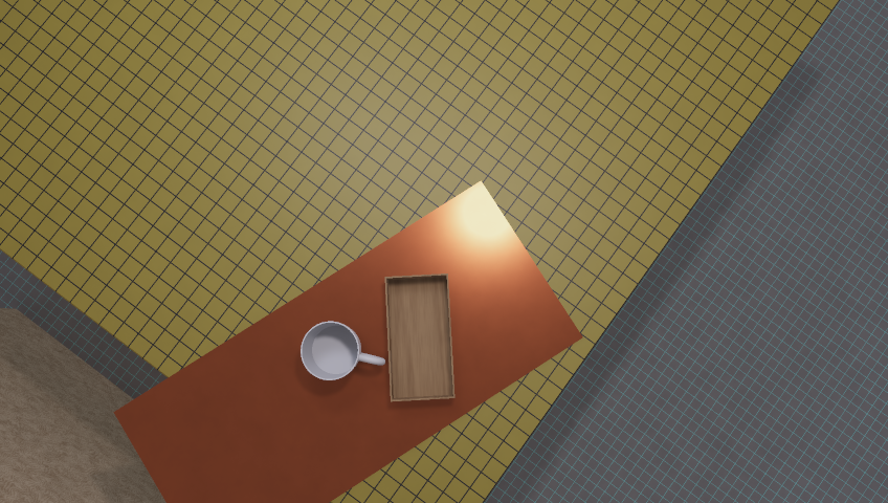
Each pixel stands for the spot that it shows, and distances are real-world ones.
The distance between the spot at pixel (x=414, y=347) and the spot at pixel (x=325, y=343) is 129mm.
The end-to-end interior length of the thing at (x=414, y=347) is 170mm.
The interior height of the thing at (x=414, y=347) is 34mm.
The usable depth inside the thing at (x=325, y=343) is 63mm.
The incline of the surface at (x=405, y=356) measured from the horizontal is 0 degrees.
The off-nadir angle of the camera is 6 degrees.
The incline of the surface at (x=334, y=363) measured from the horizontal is 0 degrees.
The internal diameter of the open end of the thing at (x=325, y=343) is 77mm.
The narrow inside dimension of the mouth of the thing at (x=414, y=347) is 86mm.
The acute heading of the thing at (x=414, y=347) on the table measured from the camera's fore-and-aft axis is 4 degrees.
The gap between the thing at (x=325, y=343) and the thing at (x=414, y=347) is 5mm.
